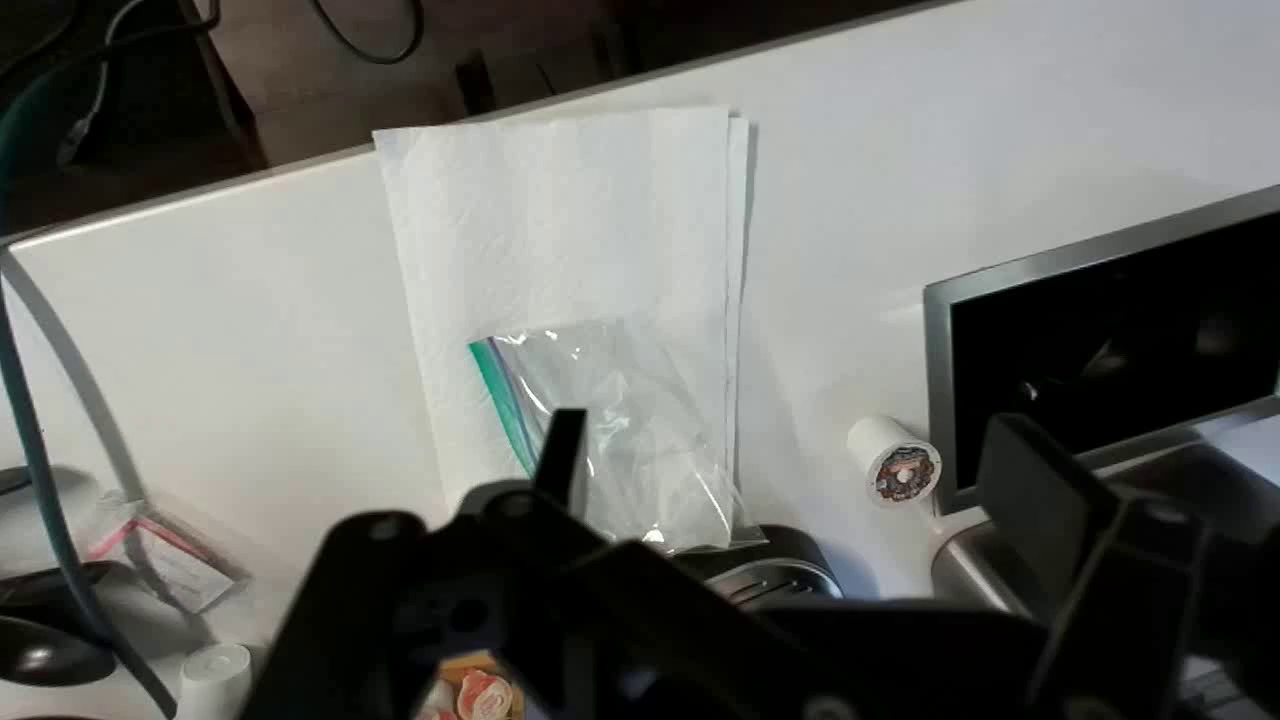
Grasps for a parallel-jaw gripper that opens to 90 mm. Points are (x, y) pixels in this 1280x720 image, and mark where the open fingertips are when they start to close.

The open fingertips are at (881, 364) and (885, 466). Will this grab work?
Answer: No

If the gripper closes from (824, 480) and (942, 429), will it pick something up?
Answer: Yes

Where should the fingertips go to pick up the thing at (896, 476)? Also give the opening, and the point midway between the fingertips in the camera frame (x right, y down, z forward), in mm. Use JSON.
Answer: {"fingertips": [[838, 483], [926, 416]], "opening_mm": 71, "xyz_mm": [154, 57, 477]}

